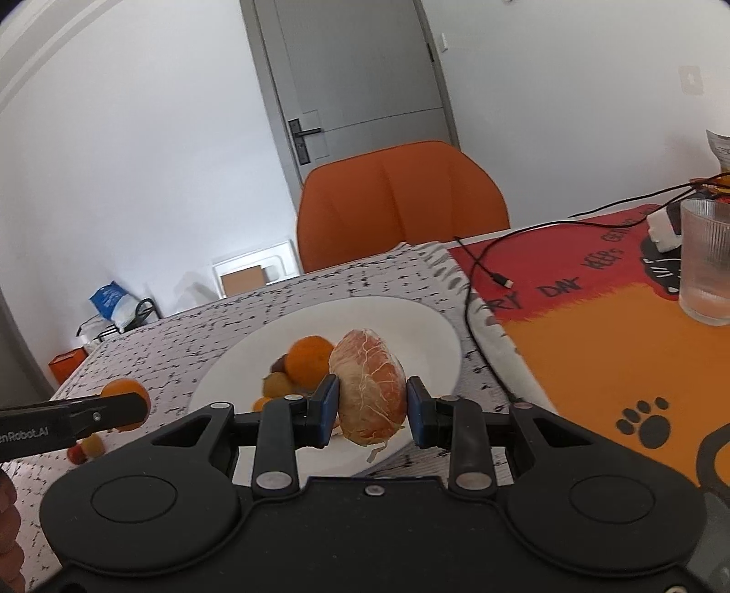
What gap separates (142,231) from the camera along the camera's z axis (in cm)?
156.8

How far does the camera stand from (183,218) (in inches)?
62.14

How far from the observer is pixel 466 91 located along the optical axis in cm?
125.9

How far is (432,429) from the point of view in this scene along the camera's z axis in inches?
3.69

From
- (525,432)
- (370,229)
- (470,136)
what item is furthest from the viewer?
(470,136)

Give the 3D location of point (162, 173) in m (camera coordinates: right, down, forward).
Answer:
(-1.126, -0.683, 1.461)

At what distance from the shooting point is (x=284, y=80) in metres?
1.35

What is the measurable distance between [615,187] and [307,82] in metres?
1.40

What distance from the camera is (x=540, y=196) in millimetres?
1017

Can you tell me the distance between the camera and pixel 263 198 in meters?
1.60

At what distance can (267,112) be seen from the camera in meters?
1.41

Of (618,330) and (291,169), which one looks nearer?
(618,330)

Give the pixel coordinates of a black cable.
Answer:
[500,280]

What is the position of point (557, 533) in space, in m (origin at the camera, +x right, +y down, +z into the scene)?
(0.029, 0.036, 0.039)

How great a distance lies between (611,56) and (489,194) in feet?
1.50

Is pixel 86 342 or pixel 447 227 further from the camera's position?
pixel 86 342

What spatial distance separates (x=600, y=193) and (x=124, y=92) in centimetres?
220.1

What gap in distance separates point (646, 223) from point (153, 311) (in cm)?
219.2
